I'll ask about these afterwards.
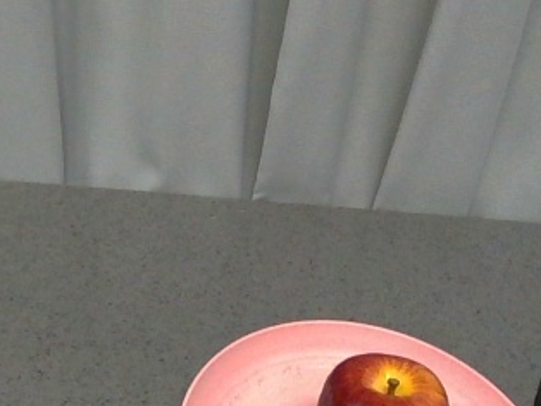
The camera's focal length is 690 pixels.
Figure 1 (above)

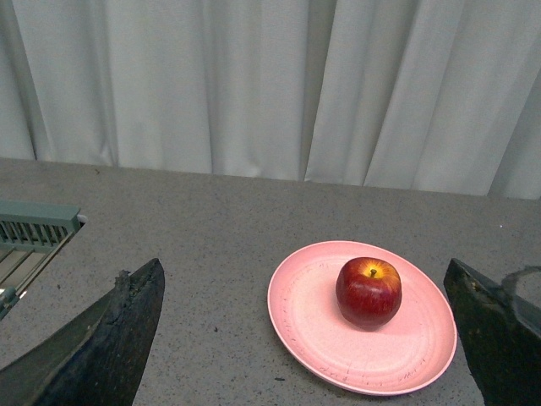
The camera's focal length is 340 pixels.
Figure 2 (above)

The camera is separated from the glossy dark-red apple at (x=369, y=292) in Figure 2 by 37.6 cm.
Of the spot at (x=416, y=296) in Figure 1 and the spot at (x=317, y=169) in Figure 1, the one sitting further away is the spot at (x=317, y=169) in Figure 1.
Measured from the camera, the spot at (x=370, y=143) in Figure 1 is 73.0 cm away.
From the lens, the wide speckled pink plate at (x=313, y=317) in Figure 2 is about 42.3 cm away.
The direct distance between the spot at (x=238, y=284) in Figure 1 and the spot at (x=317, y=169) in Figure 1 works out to 18.8 cm.
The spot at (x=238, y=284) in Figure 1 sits 60.4 cm from the camera.
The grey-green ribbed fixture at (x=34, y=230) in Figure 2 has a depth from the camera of 60.1 cm.
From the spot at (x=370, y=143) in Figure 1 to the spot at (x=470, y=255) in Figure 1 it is 14.9 cm.
